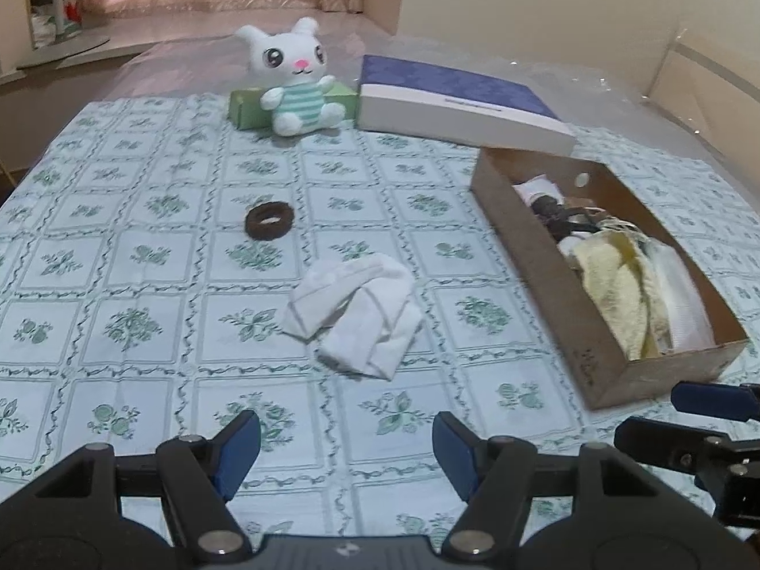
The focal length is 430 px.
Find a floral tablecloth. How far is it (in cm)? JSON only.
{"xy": [71, 272], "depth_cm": 34.8}
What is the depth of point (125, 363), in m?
0.29
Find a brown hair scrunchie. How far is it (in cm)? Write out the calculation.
Location: (269, 219)
Opposite edges: (244, 221), (293, 221)
Apparent size = 293 − 244 = 49 px
Physical size ≈ 4.9 cm
Depth = focal length × physical size ÷ apparent size = 430 × 4.9 ÷ 49 = 43.0 cm
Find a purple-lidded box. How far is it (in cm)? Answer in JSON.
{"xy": [462, 103], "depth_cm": 60.1}
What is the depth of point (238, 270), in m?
0.37
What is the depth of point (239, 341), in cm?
32.2
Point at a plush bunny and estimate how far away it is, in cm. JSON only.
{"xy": [295, 83], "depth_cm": 52.4}
